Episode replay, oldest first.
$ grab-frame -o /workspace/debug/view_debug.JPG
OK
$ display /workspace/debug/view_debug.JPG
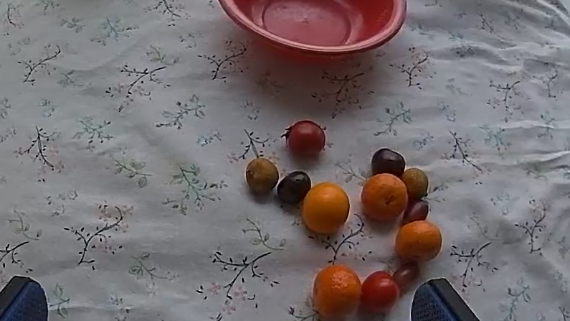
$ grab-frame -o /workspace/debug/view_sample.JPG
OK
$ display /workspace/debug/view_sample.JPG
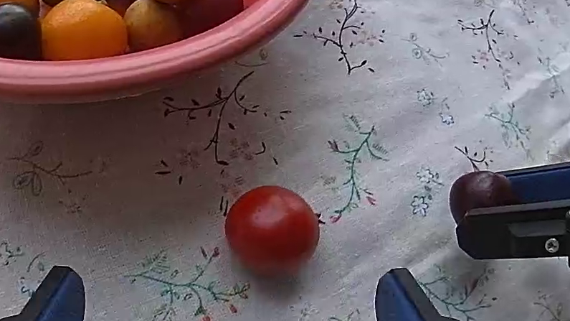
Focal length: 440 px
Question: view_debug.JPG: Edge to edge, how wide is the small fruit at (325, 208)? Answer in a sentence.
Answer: The estimated width of the small fruit at (325, 208) is 3.8 centimetres.

